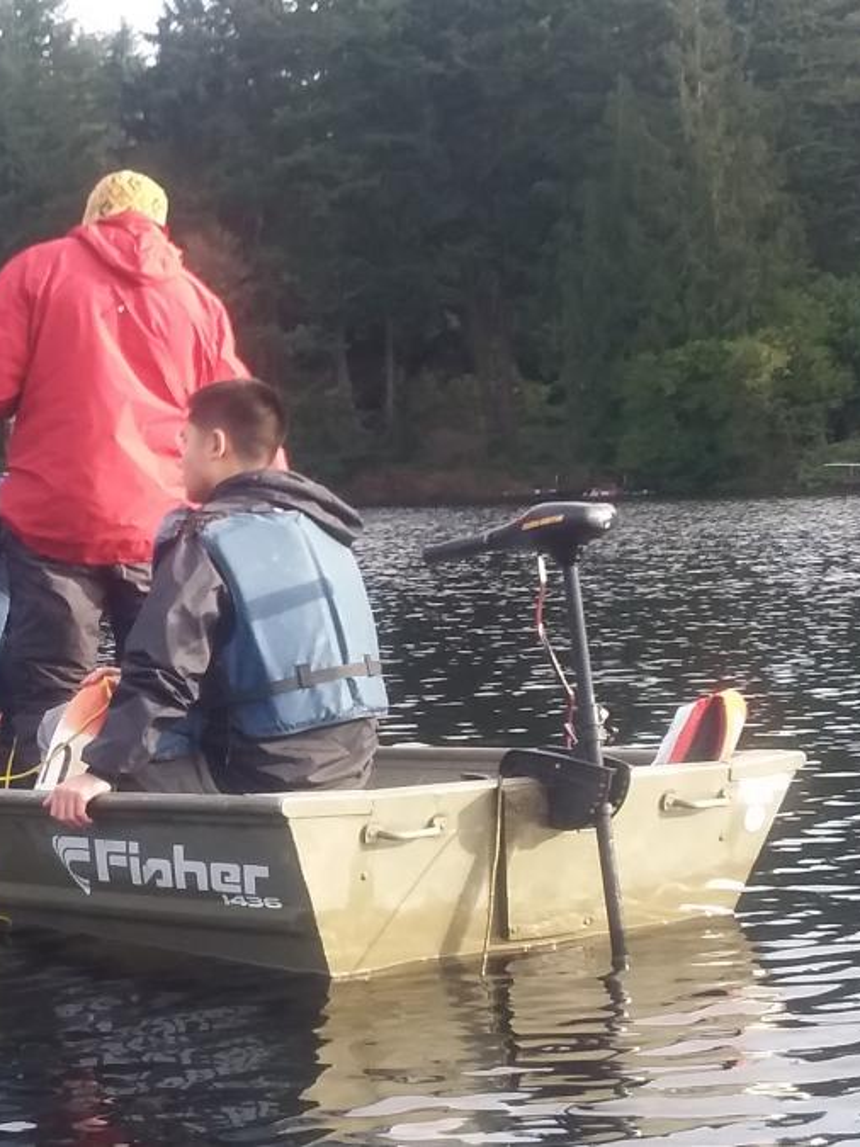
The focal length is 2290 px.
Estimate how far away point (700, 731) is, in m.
8.453
